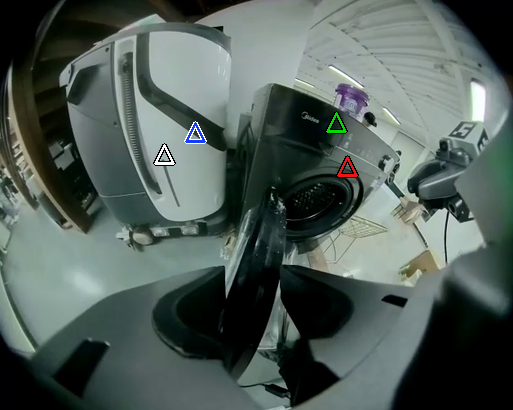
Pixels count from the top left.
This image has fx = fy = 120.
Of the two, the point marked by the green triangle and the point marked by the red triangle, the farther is the point marked by the red triangle.
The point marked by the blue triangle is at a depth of 34.9 cm.
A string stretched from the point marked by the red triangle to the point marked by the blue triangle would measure 50.4 cm.
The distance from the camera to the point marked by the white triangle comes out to 34.1 cm.
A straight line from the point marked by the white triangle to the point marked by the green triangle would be 51.9 cm long.
